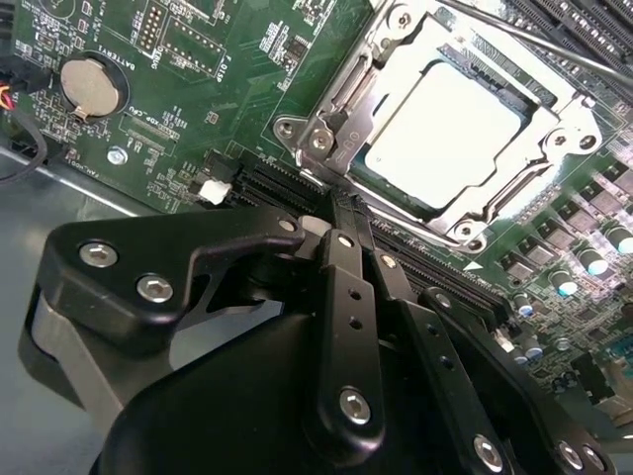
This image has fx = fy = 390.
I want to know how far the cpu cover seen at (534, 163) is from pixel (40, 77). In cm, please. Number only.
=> 18.0
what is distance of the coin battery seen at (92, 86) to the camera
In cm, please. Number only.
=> 13.5
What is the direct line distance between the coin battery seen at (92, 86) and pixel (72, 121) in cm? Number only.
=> 2.3
